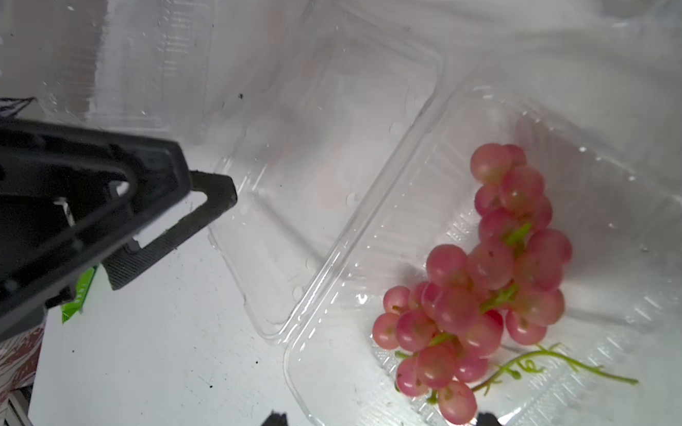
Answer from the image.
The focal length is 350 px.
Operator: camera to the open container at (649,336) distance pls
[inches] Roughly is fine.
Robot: Roughly 5 in.
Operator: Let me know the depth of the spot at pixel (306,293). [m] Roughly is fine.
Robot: Roughly 0.25 m.
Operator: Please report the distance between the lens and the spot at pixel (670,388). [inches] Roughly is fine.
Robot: Roughly 5 in.
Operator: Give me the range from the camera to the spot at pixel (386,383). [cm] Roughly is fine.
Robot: Roughly 21 cm.
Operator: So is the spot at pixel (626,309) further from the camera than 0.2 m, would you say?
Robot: No.
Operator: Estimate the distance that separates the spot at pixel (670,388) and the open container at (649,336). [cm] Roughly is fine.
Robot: Roughly 2 cm.
